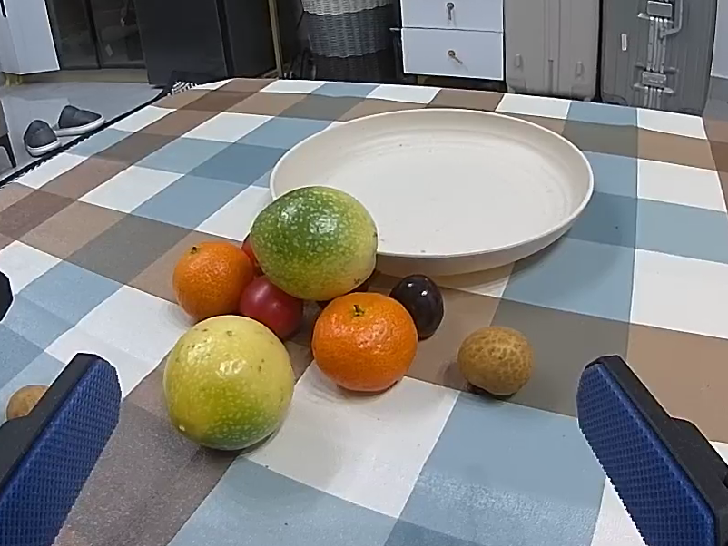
How much jaw opening does the green passion fruit at 314,242 require? Measure in mm. Leave out the unit. 56
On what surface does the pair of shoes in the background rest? On the floor.
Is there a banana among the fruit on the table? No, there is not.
I want the one farther from the camera, the cream plate at 514,160 or the green passion fruit at 314,242. cream plate
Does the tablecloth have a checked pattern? Yes, it does.
